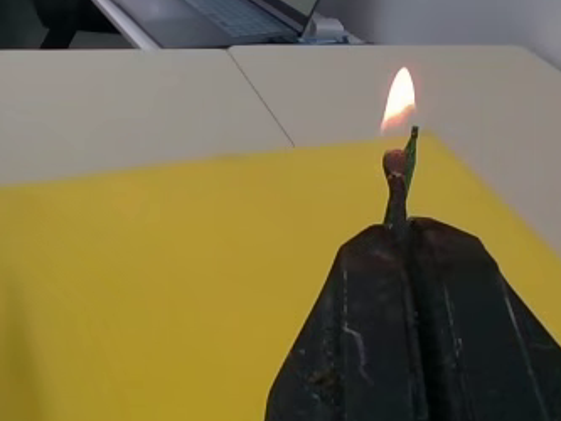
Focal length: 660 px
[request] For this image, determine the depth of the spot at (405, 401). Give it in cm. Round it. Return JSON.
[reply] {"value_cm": 6}
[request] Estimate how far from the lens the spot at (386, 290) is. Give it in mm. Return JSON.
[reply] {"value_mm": 74}
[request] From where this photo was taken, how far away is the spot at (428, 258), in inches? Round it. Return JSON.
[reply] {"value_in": 3}
